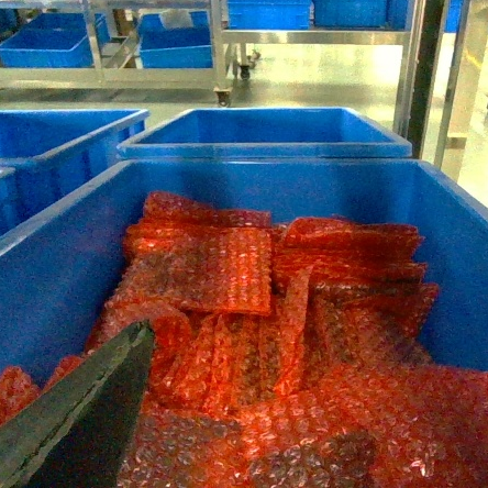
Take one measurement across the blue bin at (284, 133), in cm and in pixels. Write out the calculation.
Actual span ~ 35.6 cm
Endpoints: (141, 133), (394, 133)
Span in pixels = 394 - 141 = 253 px
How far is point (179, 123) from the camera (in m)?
0.796
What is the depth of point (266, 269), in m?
0.390
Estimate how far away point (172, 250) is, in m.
0.430
